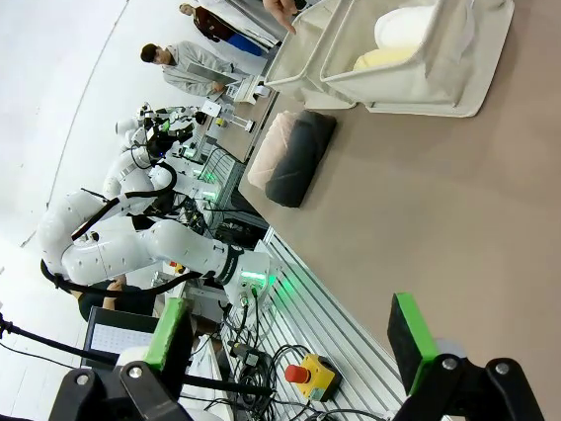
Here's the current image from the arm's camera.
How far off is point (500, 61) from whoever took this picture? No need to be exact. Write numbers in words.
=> Thirty-nine centimetres
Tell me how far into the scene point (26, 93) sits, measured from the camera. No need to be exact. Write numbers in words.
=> Four hundred four centimetres
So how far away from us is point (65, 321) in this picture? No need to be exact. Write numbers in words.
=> Two hundred ninety-five centimetres
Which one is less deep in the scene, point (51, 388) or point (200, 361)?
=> Point (200, 361)
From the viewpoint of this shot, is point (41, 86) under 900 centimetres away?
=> Yes
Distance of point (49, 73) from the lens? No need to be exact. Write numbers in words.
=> Four hundred thirteen centimetres
